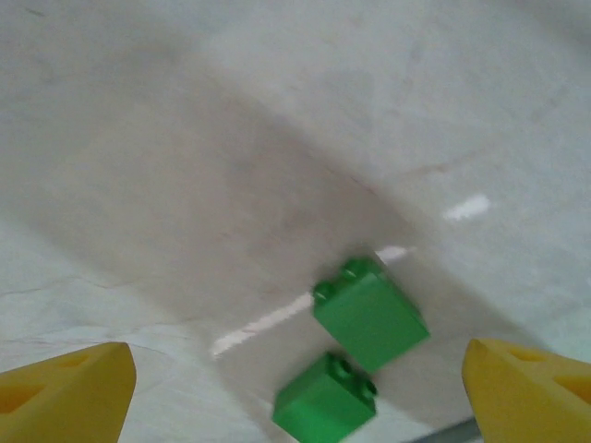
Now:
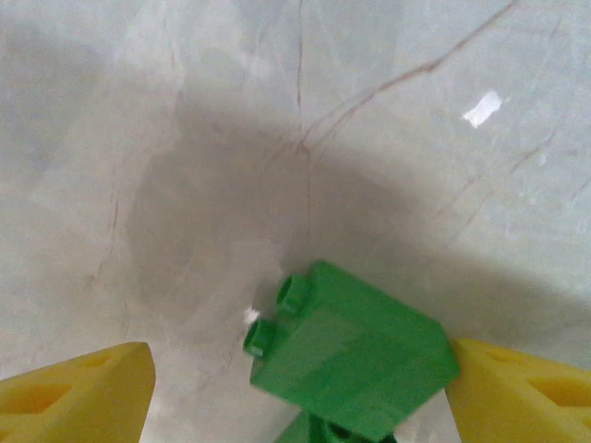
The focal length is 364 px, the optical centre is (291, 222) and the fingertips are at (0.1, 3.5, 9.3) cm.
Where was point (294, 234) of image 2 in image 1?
[355, 237]
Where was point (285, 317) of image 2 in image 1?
[345, 280]
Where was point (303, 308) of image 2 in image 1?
[357, 278]
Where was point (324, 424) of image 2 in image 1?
[336, 361]
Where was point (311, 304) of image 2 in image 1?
[362, 276]
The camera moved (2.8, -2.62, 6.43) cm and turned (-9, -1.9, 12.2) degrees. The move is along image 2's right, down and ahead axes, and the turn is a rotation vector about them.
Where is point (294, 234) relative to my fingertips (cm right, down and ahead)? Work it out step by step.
Match in image 1: (355, 237)
Lens distortion: small
With the camera's turn undone = (355, 237) rotated by (9, 1.9, -12.2) degrees = (364, 165)
Shift in x = 364 - 294 = 70 px
Pixels from centre = 364 - 291 = 73 px
Depth = (focal length · move right - pixels from centre · move ahead) / shift = (364 · 2.8 - 73 · 6.43) / 70 = (1019.2 - 469.39) / 70 = 549.81 / 70 = 7.9 cm
Right of the camera = (x - centre x) · depth / focal length = (294 - 291) · 7.9 / 364 = 0.1 cm
Down from the camera = (y - centre y) · depth / focal length = (234 - 222) · 7.9 / 364 = 0.3 cm
Offset = (right, down, depth) - fingertips = (0.1, 0.3, 7.9) - (0.1, 3.5, 9.3) = (0.0, -3.2, -1.4) cm
Would the fingertips close on that exact spot? no
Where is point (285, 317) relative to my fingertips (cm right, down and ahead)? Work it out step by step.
Match in image 1: (345, 280)
Lens distortion: small
With the camera's turn undone = (345, 280) rotated by (9, 1.9, -12.2) degrees = (362, 209)
Shift in y = 209 - 317 = -108 px
Pixels from centre = 209 - 222 = -13 px
Depth = (focal length · move down - pixels from centre · move ahead) / shift = (364 · (-2.62) - (-13) · 6.43) / (-108) = (-953.68 - (-83.59)) / (-108) = -870.09 / (-108) = 8.1 cm
Right of the camera = (x - centre x) · depth / focal length = (285 - 291) · 8.1 / 364 = -0.1 cm
Down from the camera = (y - centre y) · depth / focal length = (317 - 222) · 8.1 / 364 = 2.1 cm
Offset = (right, down, depth) - fingertips = (-0.1, 2.1, 8.1) - (0.1, 3.5, 9.3) = (-0.2, -1.4, -1.2) cm
Would the fingertips close on that exact spot? maybe
